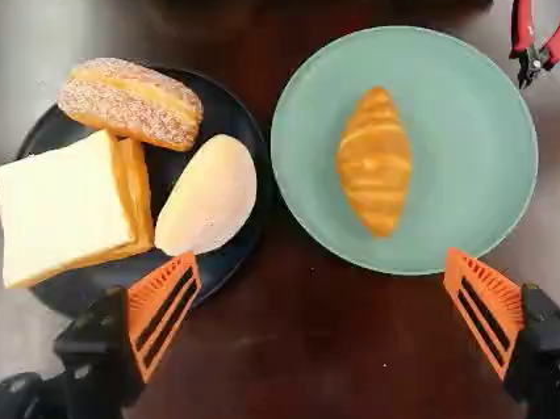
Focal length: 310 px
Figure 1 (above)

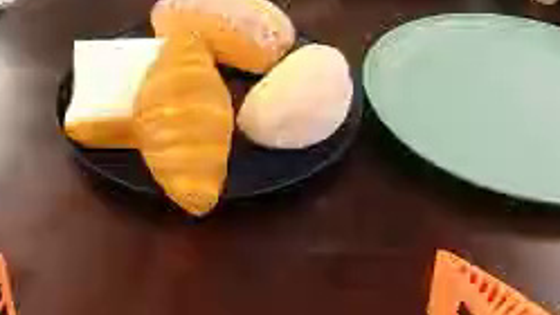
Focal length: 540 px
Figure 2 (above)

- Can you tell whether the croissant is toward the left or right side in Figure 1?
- Right
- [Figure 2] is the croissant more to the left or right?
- Left
